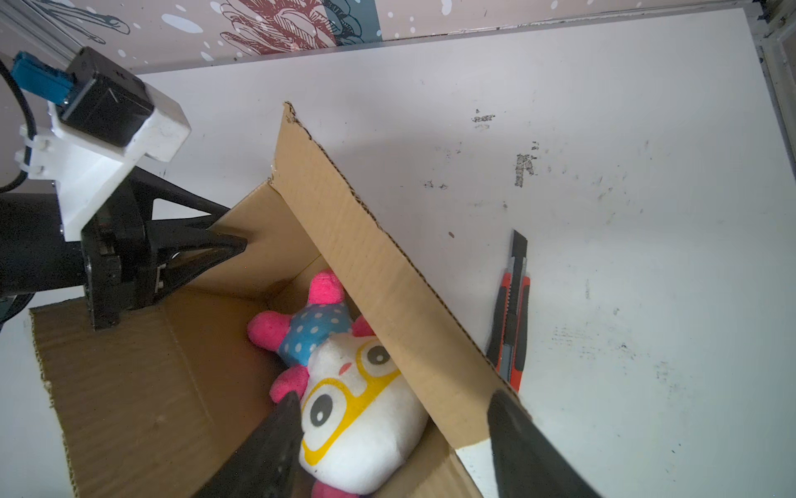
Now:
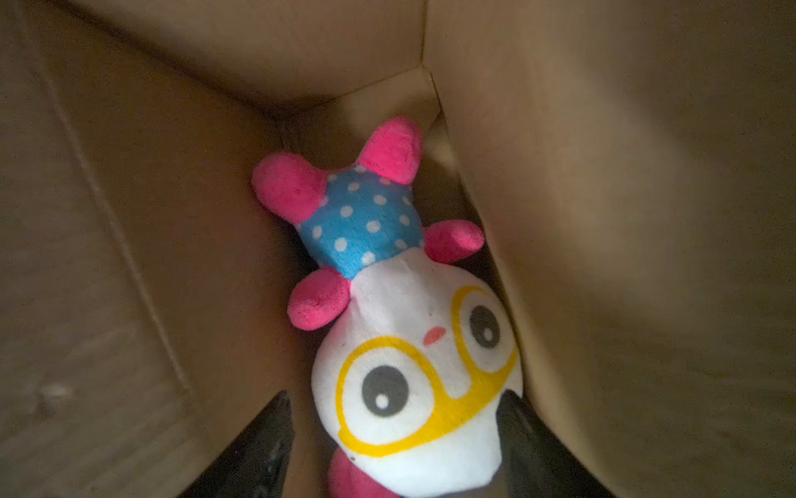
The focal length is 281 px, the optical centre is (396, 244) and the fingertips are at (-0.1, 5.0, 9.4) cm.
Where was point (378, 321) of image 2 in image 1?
[317, 375]
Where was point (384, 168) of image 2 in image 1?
[319, 298]
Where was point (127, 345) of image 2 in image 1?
[185, 400]
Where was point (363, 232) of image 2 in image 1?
[309, 335]
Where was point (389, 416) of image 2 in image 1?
[324, 423]
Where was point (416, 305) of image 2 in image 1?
[333, 356]
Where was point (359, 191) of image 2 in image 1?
[306, 315]
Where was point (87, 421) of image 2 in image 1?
[169, 428]
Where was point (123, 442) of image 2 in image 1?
[183, 442]
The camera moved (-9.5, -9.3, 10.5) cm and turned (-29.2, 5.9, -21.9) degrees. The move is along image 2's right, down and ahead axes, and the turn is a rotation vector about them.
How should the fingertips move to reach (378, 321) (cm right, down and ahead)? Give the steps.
In image 1: (317, 375)
Lens distortion: small
Without the rotation = (317, 375) rotated by (29.2, -5.9, 21.9) degrees = (276, 186)
Shift in y = 186 - 321 = -135 px
Pixels from centre = 186 - 244 = -58 px
Depth = (focal length · move down - pixels from centre · move ahead) / shift = (281 · (-9.3) - (-58) · 10.5) / (-135) = (-2613.3 - (-609)) / (-135) = -2004.3 / (-135) = 14.8 cm
Right of the camera ≈ -1.0 cm
Down from the camera ≈ 3.8 cm
From the fingertips = (right, down, depth) - fingertips = (-1.0, 3.8, 14.8) - (-0.1, 5.0, 9.4) = (-0.9, -1.2, 5.4) cm
Between the fingers? no
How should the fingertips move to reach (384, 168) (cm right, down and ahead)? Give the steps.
In image 1: (319, 298)
Lens distortion: small
Without the rotation = (319, 298) rotated by (29.2, -5.9, 21.9) degrees = (294, 110)
Shift in x = 294 - 384 = -90 px
Pixels from centre = 294 - 396 = -102 px
Depth = (focal length · move right - pixels from centre · move ahead) / shift = (281 · (-9.5) - (-102) · 10.5) / (-90) = (-2669.5 - (-1071)) / (-90) = -1598.5 / (-90) = 17.8 cm
Right of the camera ≈ -0.8 cm
Down from the camera ≈ -4.5 cm
From the fingertips = (right, down, depth) - fingertips = (-0.8, -4.5, 17.8) - (-0.1, 5.0, 9.4) = (-0.7, -9.5, 8.4) cm
Between the fingers? no
